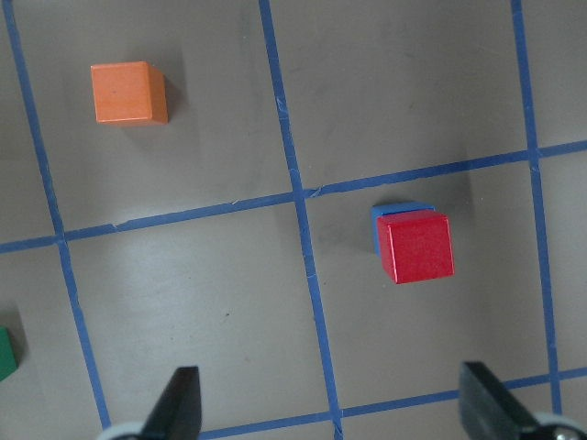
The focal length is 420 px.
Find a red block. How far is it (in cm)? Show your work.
Position in the image: (415, 238)
Edge pixels: (411, 212), (420, 279)
Span in pixels = sqrt((420 - 411)**2 + (279 - 212)**2) = 68 px
Actual span ~ 5.6 cm
Depth = focal length * actual span / span in pixels = 420 * 5.6 / 68 = 34.6 cm
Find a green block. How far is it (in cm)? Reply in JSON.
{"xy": [6, 357], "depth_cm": 43.9}
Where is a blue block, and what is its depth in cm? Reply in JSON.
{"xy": [396, 208], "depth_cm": 39.3}
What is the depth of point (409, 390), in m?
0.456
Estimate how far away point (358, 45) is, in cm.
41.0
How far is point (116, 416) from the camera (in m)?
0.459
